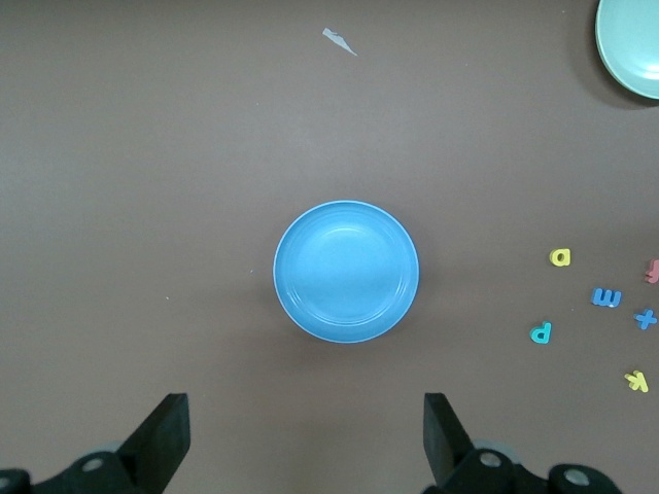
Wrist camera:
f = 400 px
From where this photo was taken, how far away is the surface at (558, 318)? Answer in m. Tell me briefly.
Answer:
Around 0.570 metres.
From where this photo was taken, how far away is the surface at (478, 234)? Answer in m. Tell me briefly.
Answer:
Around 0.556 metres.
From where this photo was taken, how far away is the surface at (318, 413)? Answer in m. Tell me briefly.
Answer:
Around 0.595 metres.
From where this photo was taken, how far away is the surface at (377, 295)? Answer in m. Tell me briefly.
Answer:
Around 0.561 metres.
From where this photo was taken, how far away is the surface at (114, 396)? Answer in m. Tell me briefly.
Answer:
Around 0.597 metres.
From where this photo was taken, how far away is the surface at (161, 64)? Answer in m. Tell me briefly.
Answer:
Around 0.532 metres.
